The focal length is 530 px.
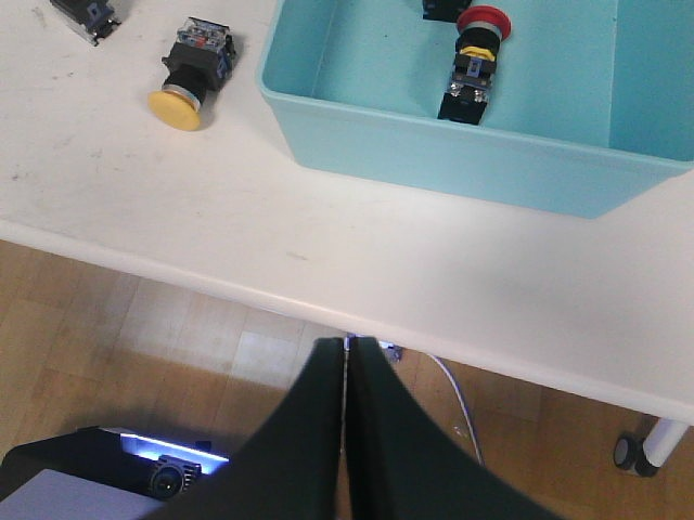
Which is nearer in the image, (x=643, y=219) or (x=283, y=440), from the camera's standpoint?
(x=283, y=440)

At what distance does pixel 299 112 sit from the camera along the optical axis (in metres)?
0.300

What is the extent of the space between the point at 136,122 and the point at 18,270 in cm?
94.5

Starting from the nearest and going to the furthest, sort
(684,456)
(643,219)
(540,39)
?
(643,219)
(540,39)
(684,456)

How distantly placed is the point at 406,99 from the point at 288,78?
9.9 centimetres

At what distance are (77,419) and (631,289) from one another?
1.060m

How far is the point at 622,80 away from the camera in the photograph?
0.378m

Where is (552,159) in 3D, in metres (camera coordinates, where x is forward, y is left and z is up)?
(0.293, -0.114, 0.048)

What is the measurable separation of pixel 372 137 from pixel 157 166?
0.174 m

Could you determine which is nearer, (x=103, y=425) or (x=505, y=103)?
(x=505, y=103)

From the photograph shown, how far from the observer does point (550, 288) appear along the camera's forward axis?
0.360m

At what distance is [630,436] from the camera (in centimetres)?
121.7

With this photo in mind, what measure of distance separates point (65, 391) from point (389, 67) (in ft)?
3.285

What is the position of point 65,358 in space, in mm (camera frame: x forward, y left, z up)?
(1107, 571, -228)

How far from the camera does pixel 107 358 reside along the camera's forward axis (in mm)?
1107

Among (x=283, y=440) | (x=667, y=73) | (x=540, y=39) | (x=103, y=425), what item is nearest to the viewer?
(x=283, y=440)

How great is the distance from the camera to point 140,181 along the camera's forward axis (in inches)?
15.41

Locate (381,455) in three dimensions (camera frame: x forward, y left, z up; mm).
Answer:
(70, -5, -27)

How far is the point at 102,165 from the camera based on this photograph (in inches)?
15.59

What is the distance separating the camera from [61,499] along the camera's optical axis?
2.378ft

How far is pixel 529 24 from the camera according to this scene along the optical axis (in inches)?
16.17

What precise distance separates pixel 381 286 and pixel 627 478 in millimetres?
1171
